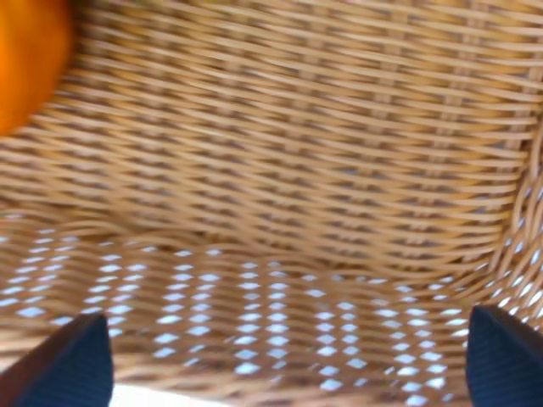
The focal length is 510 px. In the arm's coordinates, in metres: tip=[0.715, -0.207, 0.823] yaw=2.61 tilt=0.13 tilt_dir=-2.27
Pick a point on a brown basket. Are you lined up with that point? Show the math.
Brown basket: pixel (287, 188)
Going straight down, the gripper lands at: (275, 223)
Error right in the picture ~ 0.005 m
Error up in the picture ~ 0.015 m
Picture right, in the arm's axes = (cos(yaw), sin(yaw)) = (cos(2.61), sin(2.61)) = (-0.862, 0.507)
Picture up, in the arm's axes = (-sin(yaw), cos(yaw)) = (-0.507, -0.862)
Move = error right * picture right + error up * picture up = 0.005 * (-0.862, 0.507) + 0.015 * (-0.507, -0.862) = (-0.012, -0.010) m
Goal = tip + move = (0.715, -0.207) + (-0.012, -0.010) = (0.703, -0.217) m
Distance to move = sqrt((-0.012)**2 + (-0.010)**2) = 0.016 m
Lined up (within 0.02 m)? 0.016 < 0.02, so yes
